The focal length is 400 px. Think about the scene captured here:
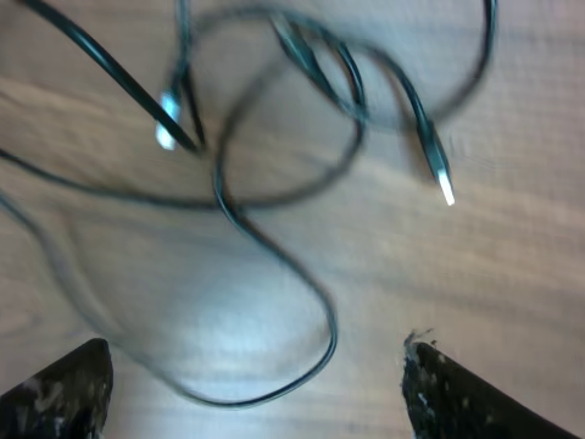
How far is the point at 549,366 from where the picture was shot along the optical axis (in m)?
0.296

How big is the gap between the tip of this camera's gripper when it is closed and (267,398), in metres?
0.227

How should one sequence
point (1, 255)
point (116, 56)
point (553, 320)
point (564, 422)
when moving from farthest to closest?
point (564, 422), point (553, 320), point (1, 255), point (116, 56)

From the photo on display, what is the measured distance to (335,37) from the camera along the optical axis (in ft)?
0.734

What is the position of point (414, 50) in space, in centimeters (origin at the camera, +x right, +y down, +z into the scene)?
(6.8, -9.5, 22.8)

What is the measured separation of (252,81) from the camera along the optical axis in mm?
229

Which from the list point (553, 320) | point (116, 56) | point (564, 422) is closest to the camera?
point (116, 56)

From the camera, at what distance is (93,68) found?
223mm

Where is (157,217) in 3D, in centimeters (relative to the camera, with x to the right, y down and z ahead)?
(-8.8, -0.1, 25.2)

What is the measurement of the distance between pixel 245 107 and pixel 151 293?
0.141m

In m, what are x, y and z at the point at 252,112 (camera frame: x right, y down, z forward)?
(-0.024, -0.063, 0.234)

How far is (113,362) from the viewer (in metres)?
0.284

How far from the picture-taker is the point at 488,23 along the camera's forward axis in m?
0.225

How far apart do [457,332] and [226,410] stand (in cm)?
18.0

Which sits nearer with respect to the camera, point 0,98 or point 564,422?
point 0,98

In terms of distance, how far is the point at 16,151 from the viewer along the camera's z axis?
235 mm

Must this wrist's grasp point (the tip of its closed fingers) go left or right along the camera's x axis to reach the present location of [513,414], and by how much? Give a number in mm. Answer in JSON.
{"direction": "right", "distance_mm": 43}

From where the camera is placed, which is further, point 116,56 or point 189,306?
point 189,306

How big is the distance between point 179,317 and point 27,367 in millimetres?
130

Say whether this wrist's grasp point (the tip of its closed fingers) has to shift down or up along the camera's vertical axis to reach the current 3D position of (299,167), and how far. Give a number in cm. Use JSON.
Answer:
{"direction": "up", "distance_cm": 6.6}

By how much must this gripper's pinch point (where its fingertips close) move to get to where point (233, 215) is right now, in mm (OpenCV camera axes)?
(-30, -37, 158)

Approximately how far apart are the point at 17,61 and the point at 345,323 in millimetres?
266

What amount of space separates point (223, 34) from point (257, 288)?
0.524ft

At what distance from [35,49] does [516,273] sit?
0.331m

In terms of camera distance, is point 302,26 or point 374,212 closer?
point 302,26

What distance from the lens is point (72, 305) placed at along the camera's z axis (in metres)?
0.269

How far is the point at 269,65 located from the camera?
0.744 feet
